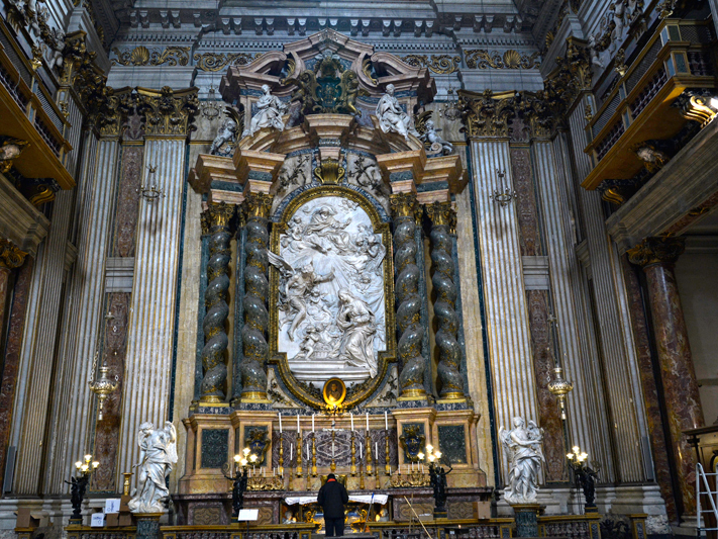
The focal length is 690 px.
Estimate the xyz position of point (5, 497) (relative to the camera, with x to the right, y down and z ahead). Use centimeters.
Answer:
(-525, 337, 1021)

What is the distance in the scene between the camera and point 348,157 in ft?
47.7

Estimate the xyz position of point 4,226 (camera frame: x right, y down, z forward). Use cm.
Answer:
(-544, -67, 1056)

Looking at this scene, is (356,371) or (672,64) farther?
(356,371)

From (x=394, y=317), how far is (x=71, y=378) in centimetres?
605

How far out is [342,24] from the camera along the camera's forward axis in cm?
1583

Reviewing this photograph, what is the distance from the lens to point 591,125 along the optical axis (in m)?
12.0

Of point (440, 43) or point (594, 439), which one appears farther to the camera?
point (440, 43)

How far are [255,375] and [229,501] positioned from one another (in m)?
2.15

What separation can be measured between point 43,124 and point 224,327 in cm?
469

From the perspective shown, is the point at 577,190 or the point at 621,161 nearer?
the point at 621,161

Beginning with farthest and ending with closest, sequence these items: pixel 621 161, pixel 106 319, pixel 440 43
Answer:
pixel 440 43 → pixel 106 319 → pixel 621 161

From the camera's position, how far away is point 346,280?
1359 cm

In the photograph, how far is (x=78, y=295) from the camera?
12973 mm

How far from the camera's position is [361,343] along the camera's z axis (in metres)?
13.1

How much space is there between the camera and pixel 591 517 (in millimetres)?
9664

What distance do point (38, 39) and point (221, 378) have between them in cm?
674

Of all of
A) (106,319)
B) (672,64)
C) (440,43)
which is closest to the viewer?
(672,64)

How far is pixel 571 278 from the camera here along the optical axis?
13564 mm

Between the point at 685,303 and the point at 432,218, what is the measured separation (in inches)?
191

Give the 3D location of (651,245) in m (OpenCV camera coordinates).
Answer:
(4.71, -0.39, 11.15)

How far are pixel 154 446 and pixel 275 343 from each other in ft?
11.1

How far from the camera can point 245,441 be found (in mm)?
11818
